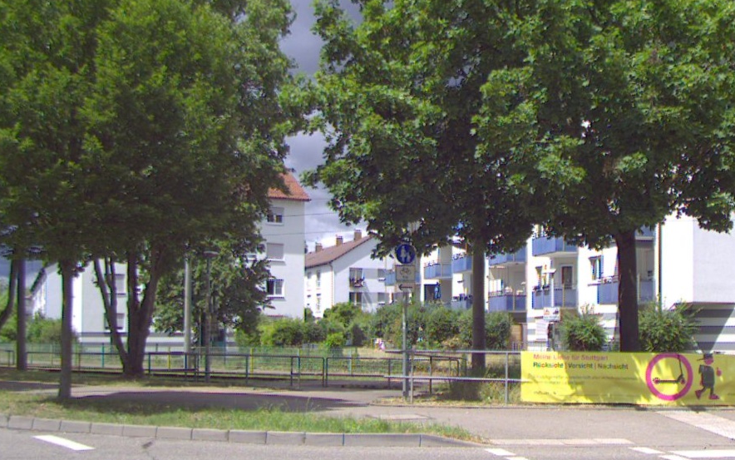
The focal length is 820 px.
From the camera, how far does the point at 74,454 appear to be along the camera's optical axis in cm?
917

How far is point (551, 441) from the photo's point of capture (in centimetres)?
1061

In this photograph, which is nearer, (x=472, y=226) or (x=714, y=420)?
(x=714, y=420)

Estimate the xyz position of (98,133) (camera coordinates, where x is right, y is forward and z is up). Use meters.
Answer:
(-3.88, 12.23, 1.31)

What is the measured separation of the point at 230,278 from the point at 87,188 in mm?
28404

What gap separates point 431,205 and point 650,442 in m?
6.81

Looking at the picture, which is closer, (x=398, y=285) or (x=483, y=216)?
(x=398, y=285)

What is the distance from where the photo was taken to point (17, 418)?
11587 mm

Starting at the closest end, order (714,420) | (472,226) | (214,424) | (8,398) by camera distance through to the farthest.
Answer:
(214,424), (714,420), (8,398), (472,226)

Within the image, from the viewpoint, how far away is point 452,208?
56.2ft

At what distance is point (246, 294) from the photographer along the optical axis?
42368 mm

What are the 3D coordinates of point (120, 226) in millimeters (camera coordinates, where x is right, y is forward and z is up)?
(-3927, 13348, 37)

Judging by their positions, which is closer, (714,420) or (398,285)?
(714,420)

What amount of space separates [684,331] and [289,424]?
26.6 m

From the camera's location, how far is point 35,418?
1149 centimetres

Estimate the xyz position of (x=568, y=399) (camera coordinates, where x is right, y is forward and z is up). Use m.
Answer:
(3.66, 14.57, -2.96)

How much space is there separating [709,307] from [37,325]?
49443 millimetres

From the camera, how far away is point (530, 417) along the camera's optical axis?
12.5 metres

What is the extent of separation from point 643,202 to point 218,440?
322 inches

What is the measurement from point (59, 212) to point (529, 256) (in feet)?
120

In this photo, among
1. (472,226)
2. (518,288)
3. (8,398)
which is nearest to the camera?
(8,398)

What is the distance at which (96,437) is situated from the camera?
35.4 feet

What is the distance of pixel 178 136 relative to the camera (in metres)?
12.9
